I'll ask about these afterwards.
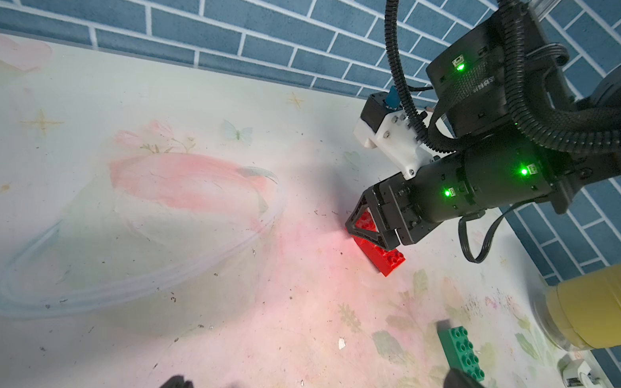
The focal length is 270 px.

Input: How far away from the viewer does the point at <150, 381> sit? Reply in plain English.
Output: The distance between the lens and the point at <150, 381> is 7.8 inches.
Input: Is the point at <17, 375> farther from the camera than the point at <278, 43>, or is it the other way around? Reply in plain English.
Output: Between the point at <17, 375> and the point at <278, 43>, the object deeper in the scene is the point at <278, 43>.
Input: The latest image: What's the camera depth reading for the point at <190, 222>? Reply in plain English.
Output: In camera coordinates, the point at <190, 222> has a depth of 11.1 inches.
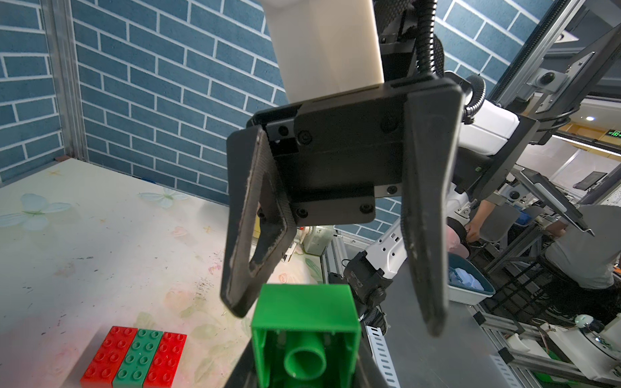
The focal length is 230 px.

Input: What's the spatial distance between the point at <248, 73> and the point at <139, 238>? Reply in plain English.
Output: The real-world distance between the point at <248, 73> and the point at <139, 238> is approximately 16.9 inches.
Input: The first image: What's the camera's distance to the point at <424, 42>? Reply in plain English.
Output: The point at <424, 42> appears at a camera distance of 21.8 inches.
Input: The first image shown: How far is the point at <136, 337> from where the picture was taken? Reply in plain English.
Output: The camera's distance to the point at <136, 337> comes out to 8.3 inches.
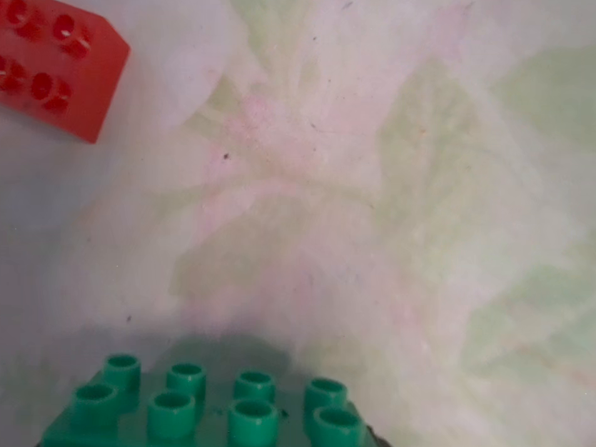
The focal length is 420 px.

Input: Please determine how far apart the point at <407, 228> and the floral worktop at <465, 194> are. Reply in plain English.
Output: A straight line from the point at <407, 228> to the floral worktop at <465, 194> would be 0.6 inches long.
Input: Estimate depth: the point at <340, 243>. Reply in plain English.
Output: The range from the camera to the point at <340, 243> is 4.7 inches.
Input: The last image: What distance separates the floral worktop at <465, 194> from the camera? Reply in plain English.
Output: The camera's distance to the floral worktop at <465, 194> comes out to 4.7 inches.
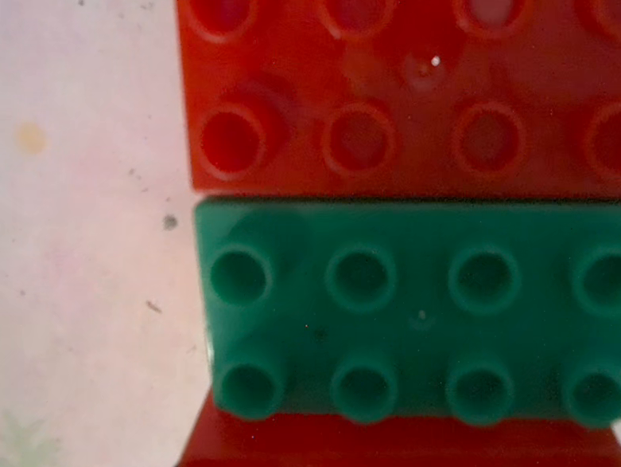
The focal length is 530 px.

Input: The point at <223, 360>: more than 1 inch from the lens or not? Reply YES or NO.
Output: YES
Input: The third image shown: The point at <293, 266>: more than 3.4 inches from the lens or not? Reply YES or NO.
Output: YES
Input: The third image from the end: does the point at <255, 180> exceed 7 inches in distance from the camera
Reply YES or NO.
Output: NO
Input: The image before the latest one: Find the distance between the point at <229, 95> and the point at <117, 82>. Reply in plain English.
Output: Measured point to point, the point at <229, 95> and the point at <117, 82> are 1.4 inches apart.
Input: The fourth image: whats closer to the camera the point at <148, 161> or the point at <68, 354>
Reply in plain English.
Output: Checking the point at <148, 161> against the point at <68, 354>, the one with less depth is the point at <148, 161>.
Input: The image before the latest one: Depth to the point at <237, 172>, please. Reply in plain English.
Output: Looking through the camera, the point at <237, 172> is about 4.7 inches away.
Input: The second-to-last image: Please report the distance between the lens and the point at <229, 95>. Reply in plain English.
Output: The point at <229, 95> lies at roughly 4.8 inches from the camera.
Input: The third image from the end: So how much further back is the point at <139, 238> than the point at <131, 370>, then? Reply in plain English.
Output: Along the optical axis, the point at <139, 238> lies beyond the point at <131, 370> by 7.8 inches.
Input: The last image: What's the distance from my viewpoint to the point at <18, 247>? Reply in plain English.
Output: The estimated depth of the point at <18, 247> from the camera is 5.2 inches.
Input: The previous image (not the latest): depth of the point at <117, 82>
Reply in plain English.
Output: The camera is separated from the point at <117, 82> by 4.7 inches.
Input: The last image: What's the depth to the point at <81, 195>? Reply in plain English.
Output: Along the camera's viewing axis, the point at <81, 195> is 4.9 inches out.
